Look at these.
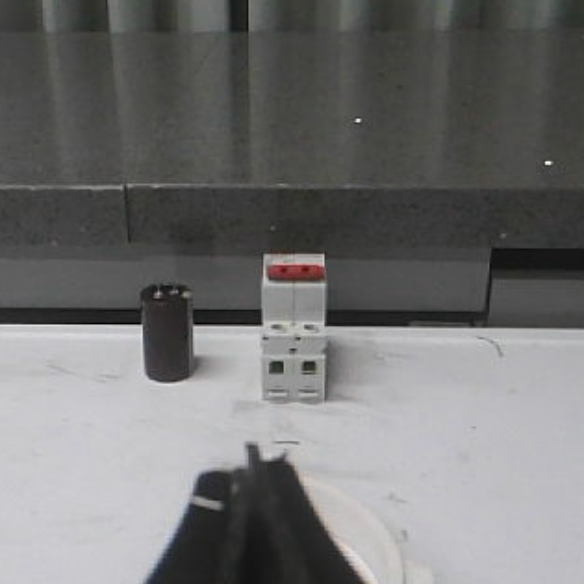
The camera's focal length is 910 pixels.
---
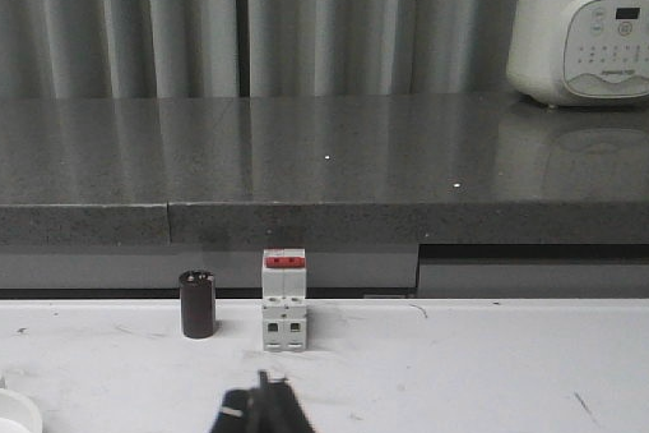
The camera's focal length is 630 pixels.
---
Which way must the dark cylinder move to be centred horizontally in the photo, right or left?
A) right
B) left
A) right
